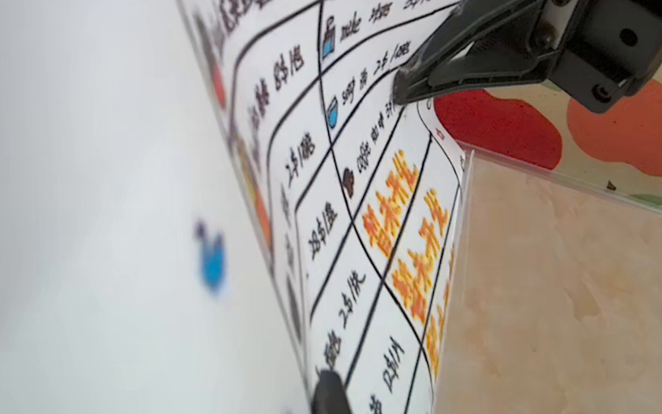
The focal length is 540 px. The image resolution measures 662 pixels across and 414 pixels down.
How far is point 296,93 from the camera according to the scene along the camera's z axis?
4.60 inches

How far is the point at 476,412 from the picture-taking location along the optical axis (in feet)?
1.634

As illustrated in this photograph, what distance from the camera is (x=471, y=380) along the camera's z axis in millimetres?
513

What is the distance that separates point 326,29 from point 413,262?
8.3cm

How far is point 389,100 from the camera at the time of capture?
16.4 cm

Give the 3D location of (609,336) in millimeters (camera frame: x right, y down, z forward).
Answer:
(258, 106, 551)

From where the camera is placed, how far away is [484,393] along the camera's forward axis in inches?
19.95

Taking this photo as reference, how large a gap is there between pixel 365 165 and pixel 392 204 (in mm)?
19

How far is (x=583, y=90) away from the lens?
193 millimetres

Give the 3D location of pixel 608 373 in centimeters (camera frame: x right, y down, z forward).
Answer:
(24.6, 13.1, 53.2)

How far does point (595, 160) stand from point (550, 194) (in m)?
0.097

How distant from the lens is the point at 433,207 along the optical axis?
187 mm

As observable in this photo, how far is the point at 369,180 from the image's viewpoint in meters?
0.158

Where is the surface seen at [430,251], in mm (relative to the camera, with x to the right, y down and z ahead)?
(32, 12, 185)

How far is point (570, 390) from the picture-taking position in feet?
1.697

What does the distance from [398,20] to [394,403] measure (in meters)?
0.095

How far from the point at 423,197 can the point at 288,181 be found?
0.074 metres

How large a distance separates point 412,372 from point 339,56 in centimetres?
8.8
